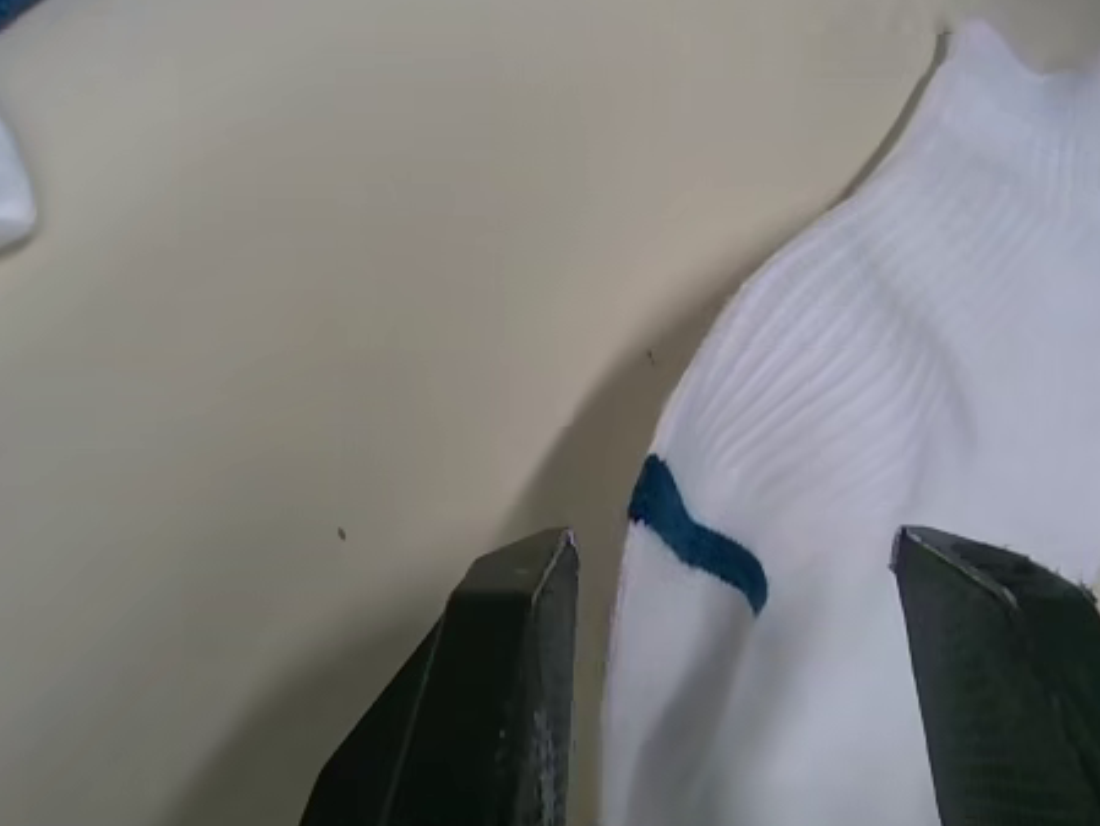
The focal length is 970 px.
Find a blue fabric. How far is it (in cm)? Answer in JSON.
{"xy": [660, 508], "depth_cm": 11.5}
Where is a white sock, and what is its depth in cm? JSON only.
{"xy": [998, 341], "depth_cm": 17.7}
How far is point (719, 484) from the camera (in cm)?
12.6
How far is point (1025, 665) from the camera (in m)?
0.070
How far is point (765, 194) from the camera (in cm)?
17.4
